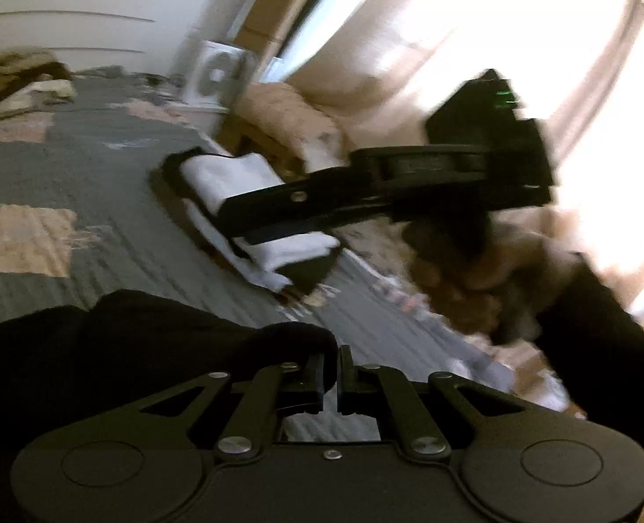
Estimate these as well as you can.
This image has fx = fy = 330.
> between point (52, 215) and point (420, 40) which is further from camera
(1) point (52, 215)
(2) point (420, 40)
(2) point (420, 40)
> between point (407, 68) and point (223, 70) which is further from camera
(1) point (407, 68)
(2) point (223, 70)
(2) point (223, 70)
> between point (420, 44) and point (498, 287) which is further from camera
(1) point (420, 44)
(2) point (498, 287)
(1) point (420, 44)
> How far does the camera sit from point (136, 174)?
(1) 172.5 centimetres
(2) 108.5 centimetres
(3) 68.2 centimetres
(3) 68.2 centimetres
> distance from point (420, 40) to point (223, 70)?
(1) 95.8 centimetres
(2) 155.0 centimetres
(3) 405.7 centimetres
(4) 250.8 centimetres
(1) 95.8 centimetres
> Let me check the distance from point (420, 44) to point (136, 174).
(1) 257.9 centimetres
(2) 122.3 centimetres
(2) 122.3 centimetres
> Give me the direct distance from point (407, 68) to point (498, 287).
(1) 207.2 centimetres
(2) 135.8 centimetres
(2) 135.8 centimetres
